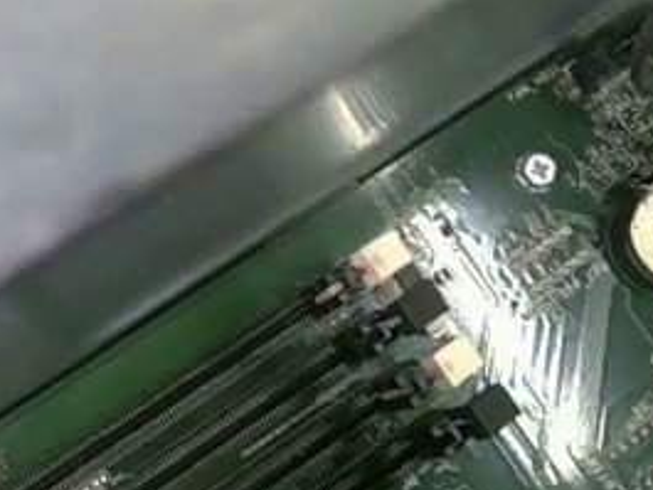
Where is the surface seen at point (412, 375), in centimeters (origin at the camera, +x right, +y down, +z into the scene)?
(1.4, 2.2, 16.6)

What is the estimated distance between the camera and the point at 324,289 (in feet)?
0.569

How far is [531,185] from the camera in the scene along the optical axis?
0.191 meters

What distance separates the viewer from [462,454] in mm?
179

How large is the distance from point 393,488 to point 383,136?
0.063 metres

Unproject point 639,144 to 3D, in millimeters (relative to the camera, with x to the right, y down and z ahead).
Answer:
(61, -20, 198)

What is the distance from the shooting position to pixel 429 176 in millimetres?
188

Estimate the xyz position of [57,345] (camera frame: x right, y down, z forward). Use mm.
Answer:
(-40, 15, 142)

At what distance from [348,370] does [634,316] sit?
0.187 feet

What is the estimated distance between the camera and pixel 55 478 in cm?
16.3

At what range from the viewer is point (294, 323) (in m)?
0.175

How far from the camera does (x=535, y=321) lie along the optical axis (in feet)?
0.613

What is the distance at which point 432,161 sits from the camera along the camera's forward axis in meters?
0.189

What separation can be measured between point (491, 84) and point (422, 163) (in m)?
0.019

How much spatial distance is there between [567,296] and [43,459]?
3.96 inches

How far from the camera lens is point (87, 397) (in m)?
0.167
